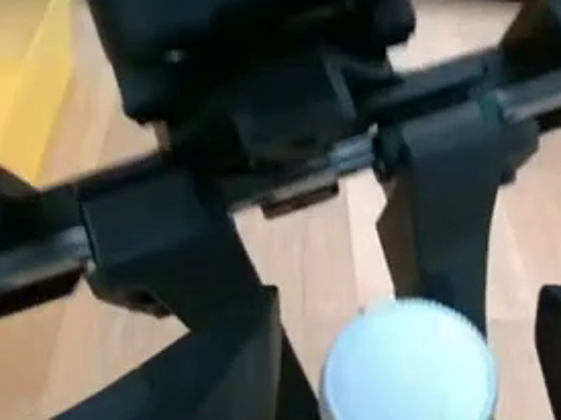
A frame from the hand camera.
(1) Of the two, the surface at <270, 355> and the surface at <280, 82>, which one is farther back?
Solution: the surface at <280, 82>
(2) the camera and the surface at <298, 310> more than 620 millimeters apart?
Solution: nope
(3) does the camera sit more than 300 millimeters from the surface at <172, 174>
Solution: nope
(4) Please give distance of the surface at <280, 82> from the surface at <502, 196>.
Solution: 285 millimeters
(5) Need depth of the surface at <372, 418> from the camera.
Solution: 94 millimeters
